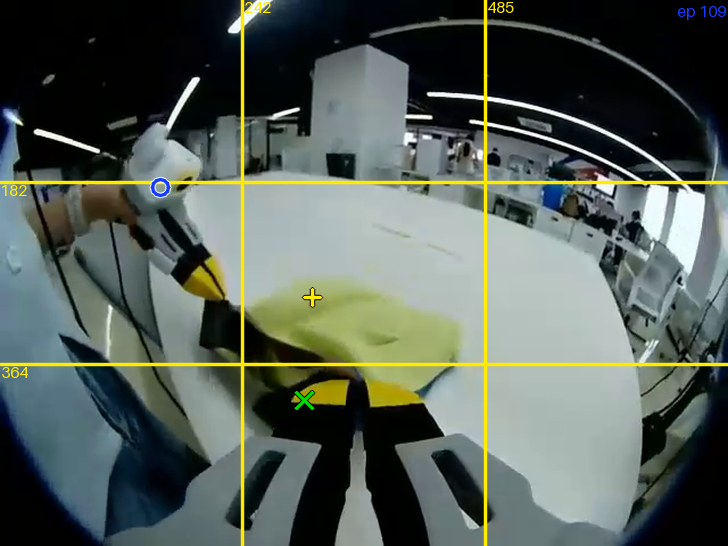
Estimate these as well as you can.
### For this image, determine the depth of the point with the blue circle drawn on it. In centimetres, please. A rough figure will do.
approx. 16 cm

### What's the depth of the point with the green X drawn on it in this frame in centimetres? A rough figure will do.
approx. 8 cm

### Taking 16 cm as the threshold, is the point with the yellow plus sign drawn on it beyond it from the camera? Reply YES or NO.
YES

